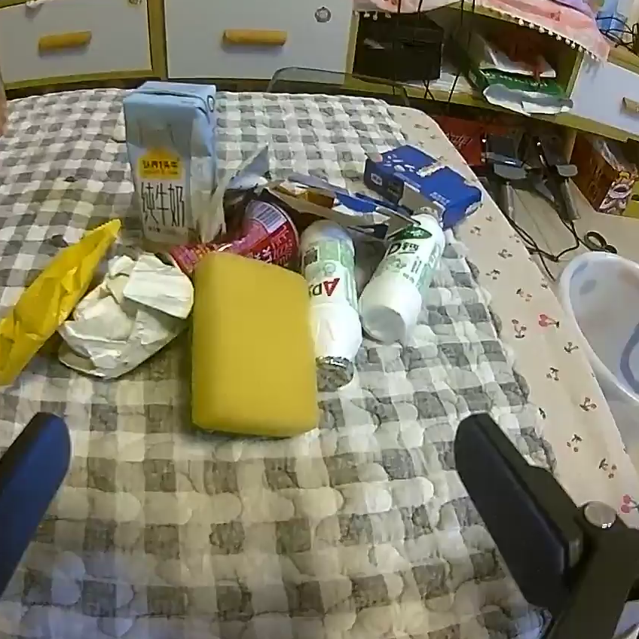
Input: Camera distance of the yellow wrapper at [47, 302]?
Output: 21.9 centimeters from the camera.
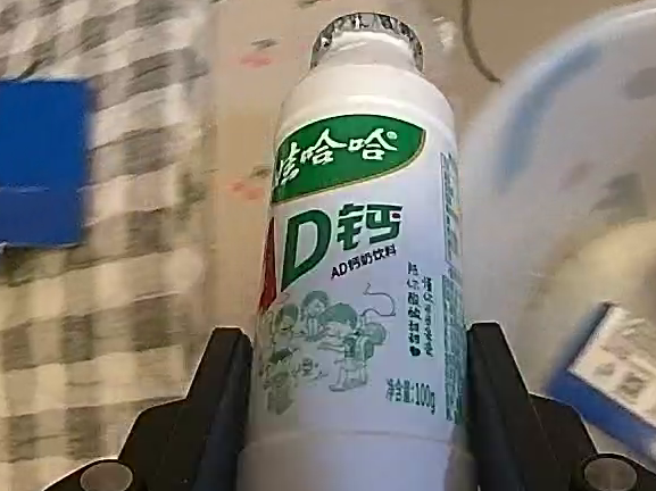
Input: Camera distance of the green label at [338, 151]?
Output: 12.1 centimeters from the camera.
